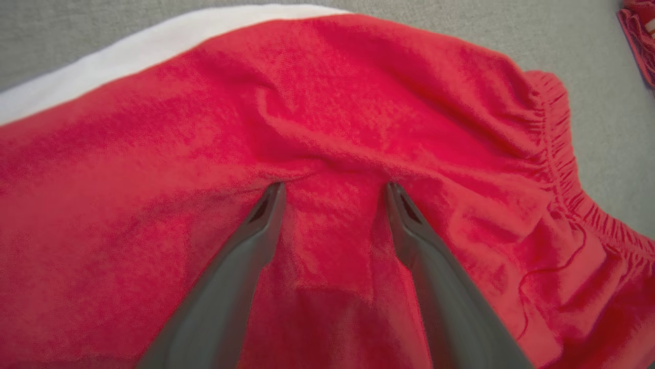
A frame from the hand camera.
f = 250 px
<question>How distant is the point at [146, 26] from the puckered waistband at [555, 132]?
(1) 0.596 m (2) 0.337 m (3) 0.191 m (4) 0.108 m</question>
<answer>(3)</answer>
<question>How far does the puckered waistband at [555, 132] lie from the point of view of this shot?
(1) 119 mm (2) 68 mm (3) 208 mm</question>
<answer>(1)</answer>
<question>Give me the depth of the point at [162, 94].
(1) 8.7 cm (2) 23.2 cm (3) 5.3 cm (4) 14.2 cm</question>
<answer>(1)</answer>
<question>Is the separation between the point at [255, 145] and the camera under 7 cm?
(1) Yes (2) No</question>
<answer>(2)</answer>
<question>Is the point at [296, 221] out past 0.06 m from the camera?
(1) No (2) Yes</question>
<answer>(2)</answer>
